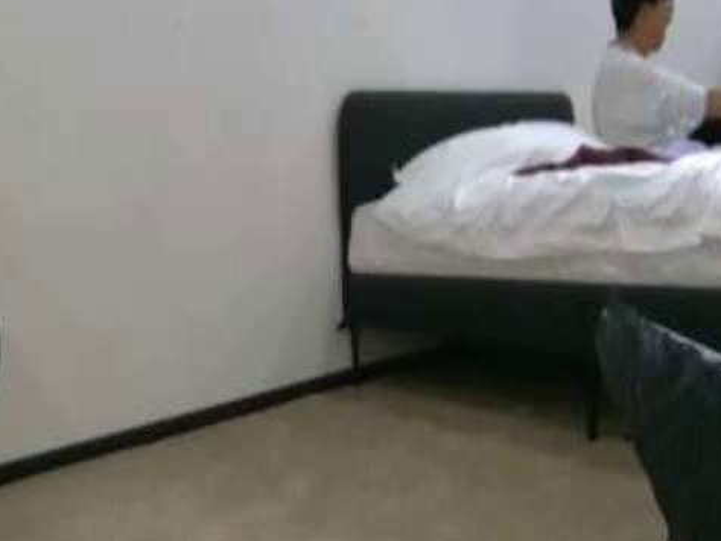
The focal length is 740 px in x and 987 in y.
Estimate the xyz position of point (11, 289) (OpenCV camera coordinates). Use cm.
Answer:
(-100.8, 3.6, 202.4)

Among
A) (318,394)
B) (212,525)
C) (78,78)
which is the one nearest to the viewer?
(212,525)

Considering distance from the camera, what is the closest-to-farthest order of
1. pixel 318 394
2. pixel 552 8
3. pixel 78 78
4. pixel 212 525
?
1. pixel 212 525
2. pixel 78 78
3. pixel 318 394
4. pixel 552 8

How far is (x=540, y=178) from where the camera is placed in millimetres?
2299

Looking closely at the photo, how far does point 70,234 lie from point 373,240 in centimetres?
109.3

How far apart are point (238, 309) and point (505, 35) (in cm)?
171.8

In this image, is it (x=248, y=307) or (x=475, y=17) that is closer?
(x=248, y=307)

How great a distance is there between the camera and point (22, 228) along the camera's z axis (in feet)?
6.720

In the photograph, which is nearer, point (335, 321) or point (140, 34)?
point (140, 34)

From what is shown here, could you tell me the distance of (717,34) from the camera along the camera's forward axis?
16.281ft

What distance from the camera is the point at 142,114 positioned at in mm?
2309

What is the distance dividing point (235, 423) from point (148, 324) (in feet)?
1.317

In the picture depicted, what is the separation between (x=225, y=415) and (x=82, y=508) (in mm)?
733

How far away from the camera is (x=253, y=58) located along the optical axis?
2598 mm

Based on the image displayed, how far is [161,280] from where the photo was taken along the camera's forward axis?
7.715 ft

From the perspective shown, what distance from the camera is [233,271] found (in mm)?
2538

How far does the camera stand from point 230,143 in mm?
2538

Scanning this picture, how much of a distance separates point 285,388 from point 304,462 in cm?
61.2

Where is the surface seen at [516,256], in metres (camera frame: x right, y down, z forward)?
(0.442, -0.029, 2.270)

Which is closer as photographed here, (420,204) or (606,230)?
(606,230)

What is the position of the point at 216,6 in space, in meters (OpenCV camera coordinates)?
(-0.487, -0.665, 2.493)

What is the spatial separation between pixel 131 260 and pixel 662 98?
2.149 m

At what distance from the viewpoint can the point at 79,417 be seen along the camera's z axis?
2.144 metres
